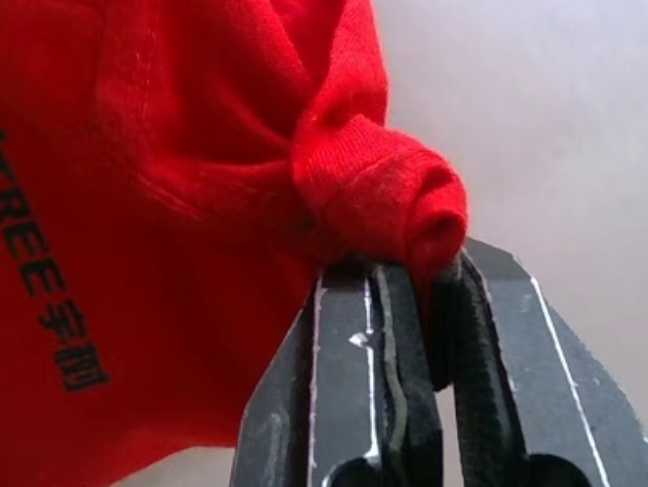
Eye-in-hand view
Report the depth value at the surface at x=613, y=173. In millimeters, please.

166

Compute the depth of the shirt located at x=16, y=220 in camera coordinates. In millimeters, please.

119

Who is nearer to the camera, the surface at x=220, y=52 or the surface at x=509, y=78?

surface at x=220, y=52

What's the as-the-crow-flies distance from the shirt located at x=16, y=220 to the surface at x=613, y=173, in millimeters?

144

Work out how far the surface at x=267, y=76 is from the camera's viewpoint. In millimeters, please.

101

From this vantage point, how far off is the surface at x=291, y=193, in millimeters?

92

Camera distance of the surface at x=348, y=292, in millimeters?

76

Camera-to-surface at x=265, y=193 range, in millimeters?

94

